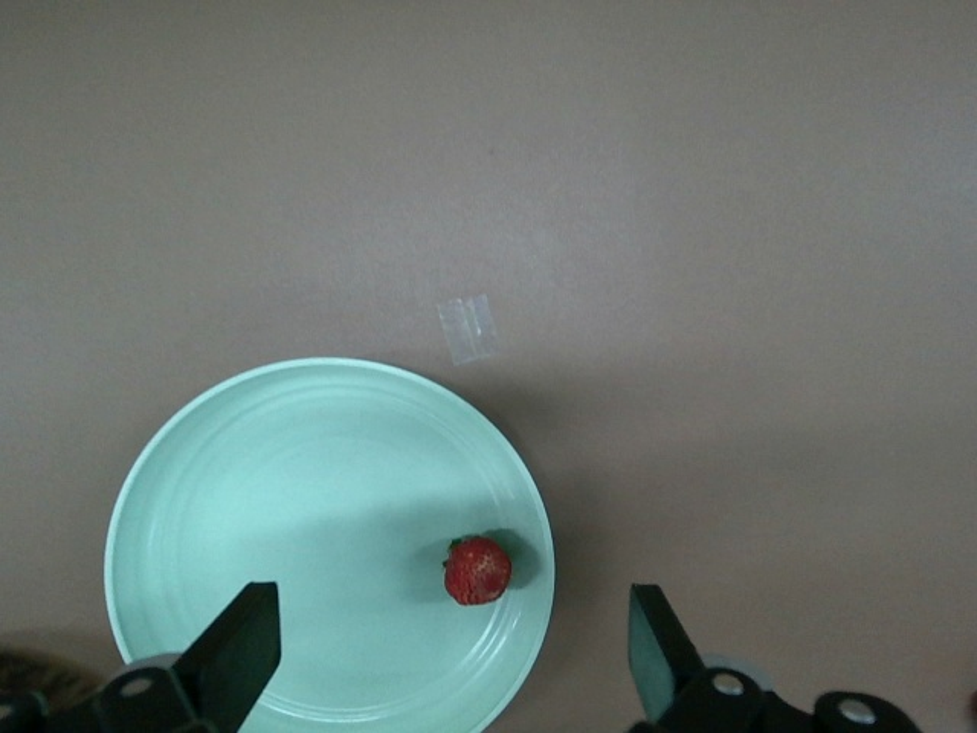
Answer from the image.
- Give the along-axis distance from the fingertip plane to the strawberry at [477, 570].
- About 0.093 metres
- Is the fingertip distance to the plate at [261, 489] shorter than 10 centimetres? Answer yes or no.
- No
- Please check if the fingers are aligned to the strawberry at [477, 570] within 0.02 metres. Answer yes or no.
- No
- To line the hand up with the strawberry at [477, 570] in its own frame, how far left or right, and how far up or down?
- Right by 0.003 metres, down by 0.033 metres
